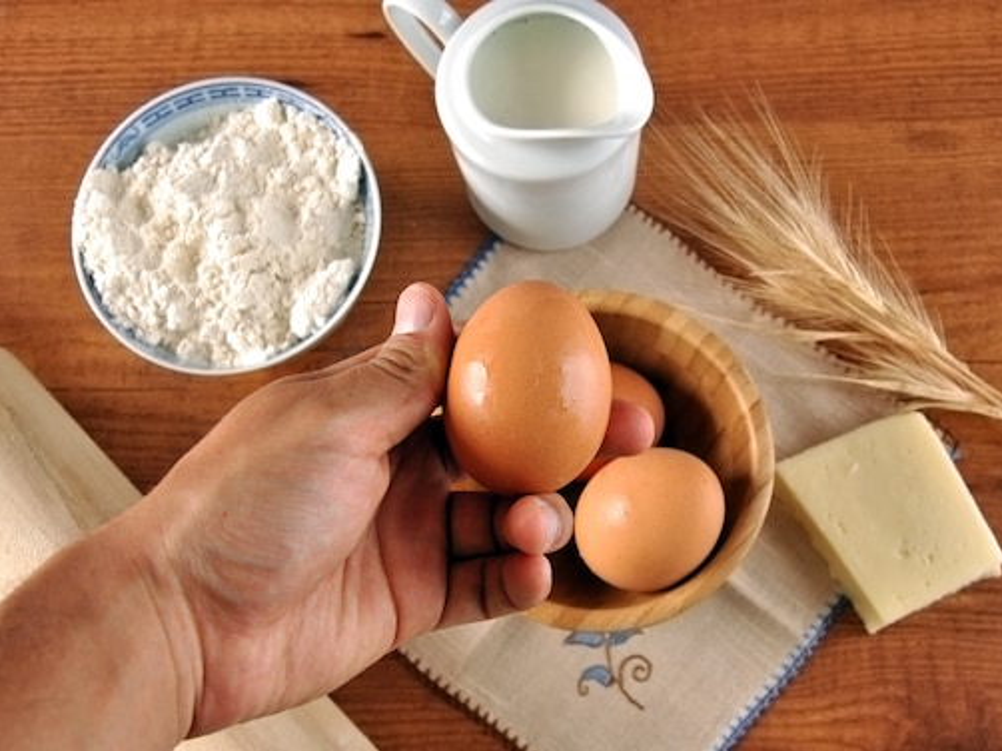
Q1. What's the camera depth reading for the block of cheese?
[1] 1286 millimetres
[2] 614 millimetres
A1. [2]

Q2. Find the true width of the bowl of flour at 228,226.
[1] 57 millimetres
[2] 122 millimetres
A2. [2]

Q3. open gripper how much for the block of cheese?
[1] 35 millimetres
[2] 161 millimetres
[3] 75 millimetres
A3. [3]

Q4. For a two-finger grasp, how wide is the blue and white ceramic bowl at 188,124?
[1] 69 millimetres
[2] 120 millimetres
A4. [2]

